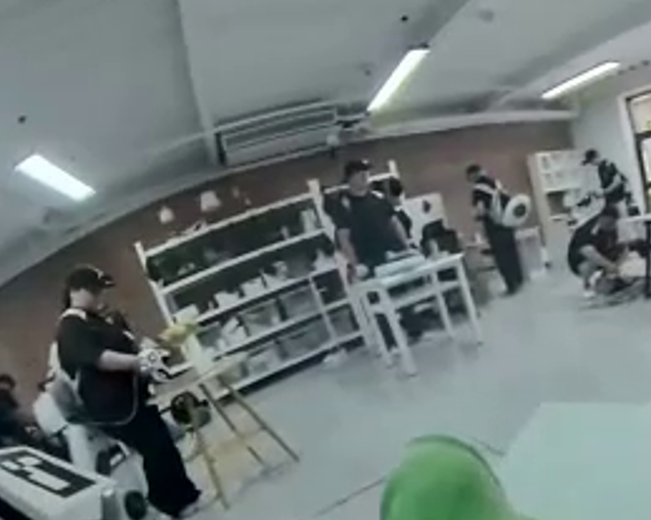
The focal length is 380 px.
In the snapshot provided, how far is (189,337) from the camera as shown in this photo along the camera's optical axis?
2179 mm

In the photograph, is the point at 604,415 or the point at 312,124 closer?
the point at 604,415

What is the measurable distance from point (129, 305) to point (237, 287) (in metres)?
1.244

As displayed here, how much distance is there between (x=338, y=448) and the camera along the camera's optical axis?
2.127 meters

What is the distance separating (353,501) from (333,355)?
2843mm

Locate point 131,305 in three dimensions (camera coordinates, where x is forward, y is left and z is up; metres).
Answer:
(4.468, 2.183, -0.384)

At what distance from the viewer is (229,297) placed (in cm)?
449.1

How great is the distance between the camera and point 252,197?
4787mm

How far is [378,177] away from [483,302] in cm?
198.8

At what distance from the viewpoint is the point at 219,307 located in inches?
175.87

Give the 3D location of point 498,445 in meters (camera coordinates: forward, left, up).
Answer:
(1.473, -0.774, -0.833)

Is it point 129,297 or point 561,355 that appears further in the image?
point 129,297

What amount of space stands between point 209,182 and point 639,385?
469.8 cm

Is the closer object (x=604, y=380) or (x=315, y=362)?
(x=604, y=380)

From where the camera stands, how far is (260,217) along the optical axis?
462.4cm

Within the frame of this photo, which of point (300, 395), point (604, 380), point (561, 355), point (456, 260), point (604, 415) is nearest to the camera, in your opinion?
point (604, 415)

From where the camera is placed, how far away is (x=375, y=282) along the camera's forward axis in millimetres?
2965

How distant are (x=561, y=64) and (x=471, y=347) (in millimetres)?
3803

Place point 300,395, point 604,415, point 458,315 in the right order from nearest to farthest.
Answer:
point 604,415 < point 300,395 < point 458,315

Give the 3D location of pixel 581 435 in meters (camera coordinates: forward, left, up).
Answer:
(0.252, -0.219, -0.142)

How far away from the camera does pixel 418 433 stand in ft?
6.291

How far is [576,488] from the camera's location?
197mm

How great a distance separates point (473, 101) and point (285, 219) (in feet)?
9.772
